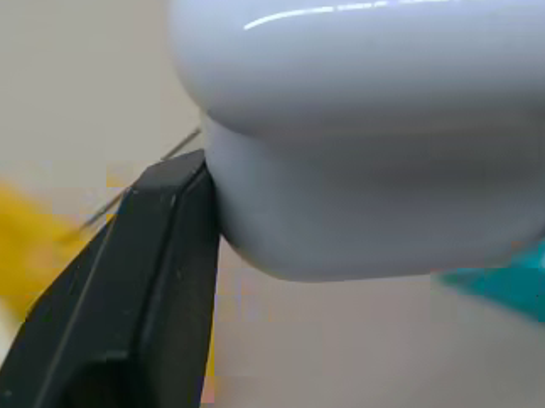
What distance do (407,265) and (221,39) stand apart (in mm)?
43

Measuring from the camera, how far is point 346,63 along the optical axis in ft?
0.228

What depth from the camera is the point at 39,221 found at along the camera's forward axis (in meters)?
0.260

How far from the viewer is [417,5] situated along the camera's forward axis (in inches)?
2.70

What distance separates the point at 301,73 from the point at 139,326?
0.030 m

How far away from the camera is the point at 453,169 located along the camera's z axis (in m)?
0.084

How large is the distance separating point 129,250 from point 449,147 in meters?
0.040

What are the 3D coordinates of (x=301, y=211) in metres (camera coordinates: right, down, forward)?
(0.004, 0.001, 0.089)

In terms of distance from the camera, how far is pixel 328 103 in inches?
2.84

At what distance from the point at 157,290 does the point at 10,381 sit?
0.050ft

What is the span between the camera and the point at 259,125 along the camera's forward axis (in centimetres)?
7.5

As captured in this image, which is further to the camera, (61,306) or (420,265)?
(420,265)

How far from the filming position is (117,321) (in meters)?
0.065

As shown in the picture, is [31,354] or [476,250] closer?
[31,354]

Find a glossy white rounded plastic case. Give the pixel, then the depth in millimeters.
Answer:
(404, 100), 71 millimeters

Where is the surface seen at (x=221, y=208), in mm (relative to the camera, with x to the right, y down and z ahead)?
(-7, 0, 94)

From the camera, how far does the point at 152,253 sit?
7.2cm
